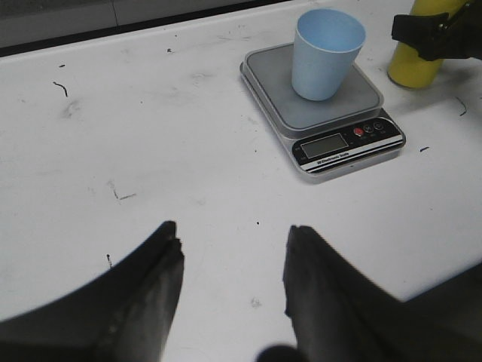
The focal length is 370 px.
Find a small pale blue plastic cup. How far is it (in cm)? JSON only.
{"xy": [330, 37], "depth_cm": 43.4}
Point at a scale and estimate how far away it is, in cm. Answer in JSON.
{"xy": [332, 137], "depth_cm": 43.9}
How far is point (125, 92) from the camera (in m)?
0.488
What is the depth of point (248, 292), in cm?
34.9
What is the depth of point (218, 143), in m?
0.450
